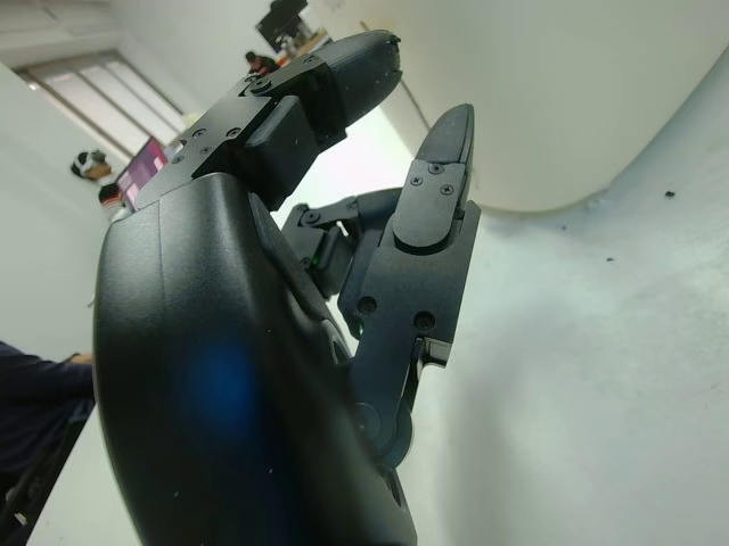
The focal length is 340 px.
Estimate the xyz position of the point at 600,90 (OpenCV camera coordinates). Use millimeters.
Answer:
(102, -73, 140)

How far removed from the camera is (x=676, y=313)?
11.6 centimetres

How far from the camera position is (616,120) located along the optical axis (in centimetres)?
14.7

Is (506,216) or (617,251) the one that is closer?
(617,251)

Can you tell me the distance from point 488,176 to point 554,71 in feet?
0.177

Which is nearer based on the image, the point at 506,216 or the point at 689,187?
the point at 689,187

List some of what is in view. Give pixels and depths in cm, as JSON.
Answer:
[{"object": "cream wall", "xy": [592, 91], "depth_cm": 14.0}]

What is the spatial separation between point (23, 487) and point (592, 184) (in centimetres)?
111.5

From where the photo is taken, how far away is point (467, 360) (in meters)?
0.158

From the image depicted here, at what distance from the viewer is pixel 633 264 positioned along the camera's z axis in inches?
5.34

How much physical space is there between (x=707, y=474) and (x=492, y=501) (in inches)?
2.46

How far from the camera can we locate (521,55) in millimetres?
132

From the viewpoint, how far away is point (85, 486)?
0.335 m

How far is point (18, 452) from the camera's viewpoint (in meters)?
0.725

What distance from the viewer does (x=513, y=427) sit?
0.420 ft

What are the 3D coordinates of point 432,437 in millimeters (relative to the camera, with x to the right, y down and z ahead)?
(33, 75, 146)

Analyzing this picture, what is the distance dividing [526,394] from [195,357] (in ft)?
0.430
